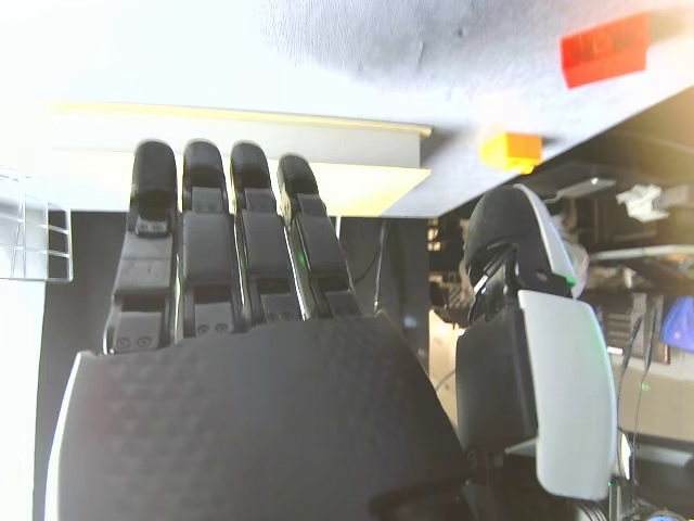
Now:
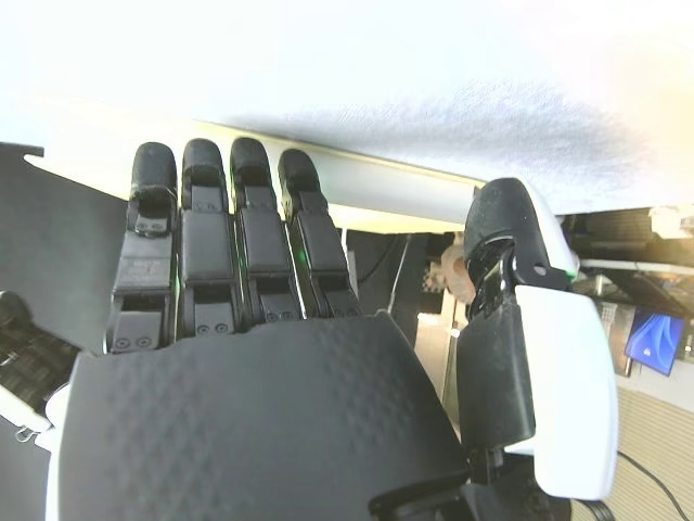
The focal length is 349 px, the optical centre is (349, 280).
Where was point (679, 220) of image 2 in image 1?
[650, 201]
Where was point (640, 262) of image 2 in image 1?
[646, 247]
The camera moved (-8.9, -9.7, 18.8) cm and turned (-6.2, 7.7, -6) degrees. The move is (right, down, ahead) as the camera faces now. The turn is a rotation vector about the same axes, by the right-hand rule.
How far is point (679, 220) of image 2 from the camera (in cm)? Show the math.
Match in image 1: (650, 201)
Lens distortion: too large to triangulate
Depth by eye ≈ 80.3 cm
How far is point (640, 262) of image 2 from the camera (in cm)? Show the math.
Match in image 1: (646, 247)
Lens distortion: too large to triangulate
Depth by eye ≈ 123.7 cm
